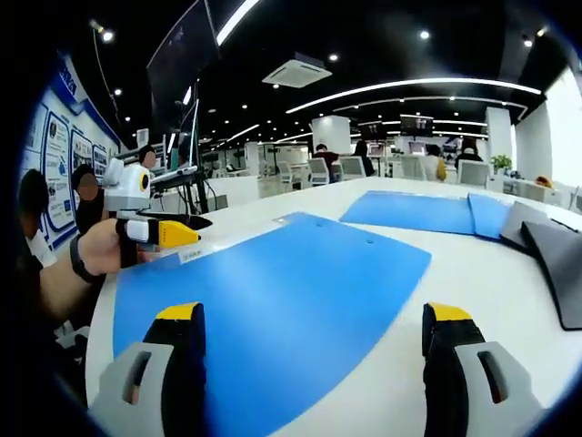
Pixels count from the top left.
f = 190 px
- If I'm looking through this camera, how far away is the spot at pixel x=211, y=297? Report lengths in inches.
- 6.1 in
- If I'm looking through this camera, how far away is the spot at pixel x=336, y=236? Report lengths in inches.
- 10.3 in
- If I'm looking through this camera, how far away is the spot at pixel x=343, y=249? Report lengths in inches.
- 8.9 in
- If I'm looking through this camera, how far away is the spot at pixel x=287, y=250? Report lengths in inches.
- 9.2 in
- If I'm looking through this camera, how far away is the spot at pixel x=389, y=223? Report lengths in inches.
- 12.5 in
